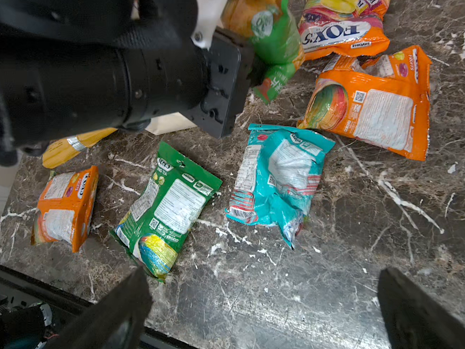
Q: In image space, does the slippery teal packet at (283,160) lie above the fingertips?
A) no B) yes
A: B
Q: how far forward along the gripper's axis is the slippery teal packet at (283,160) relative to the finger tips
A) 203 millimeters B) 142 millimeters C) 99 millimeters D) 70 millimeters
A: A
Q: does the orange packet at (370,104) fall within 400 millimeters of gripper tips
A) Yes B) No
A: A
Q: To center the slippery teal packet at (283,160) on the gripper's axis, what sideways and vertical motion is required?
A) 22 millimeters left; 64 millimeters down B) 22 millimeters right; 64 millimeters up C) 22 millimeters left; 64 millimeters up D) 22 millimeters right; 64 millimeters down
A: D
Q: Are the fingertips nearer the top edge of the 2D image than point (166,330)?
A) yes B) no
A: A
